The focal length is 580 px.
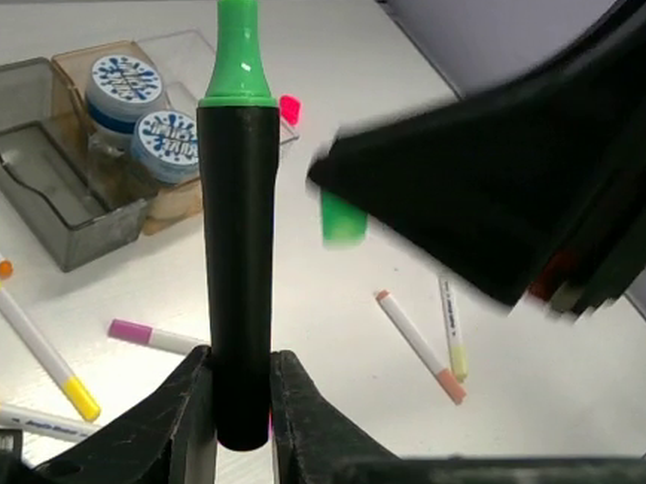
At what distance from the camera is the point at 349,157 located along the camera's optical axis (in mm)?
190

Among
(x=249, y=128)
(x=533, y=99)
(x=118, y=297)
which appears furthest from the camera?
(x=118, y=297)

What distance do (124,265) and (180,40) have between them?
0.271m

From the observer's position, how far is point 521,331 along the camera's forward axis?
631 millimetres

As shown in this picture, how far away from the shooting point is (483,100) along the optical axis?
173 mm

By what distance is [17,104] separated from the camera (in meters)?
0.474

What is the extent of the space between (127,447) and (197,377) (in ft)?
0.120

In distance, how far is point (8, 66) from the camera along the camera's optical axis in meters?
0.445

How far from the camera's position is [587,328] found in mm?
684

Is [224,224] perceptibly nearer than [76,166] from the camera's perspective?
Yes

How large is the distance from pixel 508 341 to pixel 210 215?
21.74 inches

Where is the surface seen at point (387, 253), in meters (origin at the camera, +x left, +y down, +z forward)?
(-0.065, 0.013, 0.610)

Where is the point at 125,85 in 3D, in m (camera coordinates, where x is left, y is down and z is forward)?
(0.163, -0.129, 0.479)

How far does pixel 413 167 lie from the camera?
0.183 meters

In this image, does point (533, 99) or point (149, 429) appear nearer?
point (149, 429)

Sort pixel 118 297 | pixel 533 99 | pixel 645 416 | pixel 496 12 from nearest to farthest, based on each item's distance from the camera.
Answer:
1. pixel 533 99
2. pixel 118 297
3. pixel 645 416
4. pixel 496 12

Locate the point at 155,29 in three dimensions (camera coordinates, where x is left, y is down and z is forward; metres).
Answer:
(0.188, -0.237, 0.657)

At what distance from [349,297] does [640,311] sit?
43.0cm

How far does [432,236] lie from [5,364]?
327 mm

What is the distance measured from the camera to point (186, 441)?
3.38 inches

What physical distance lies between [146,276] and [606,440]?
0.477 meters

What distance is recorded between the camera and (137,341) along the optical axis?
42.7 centimetres

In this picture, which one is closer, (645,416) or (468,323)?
(468,323)
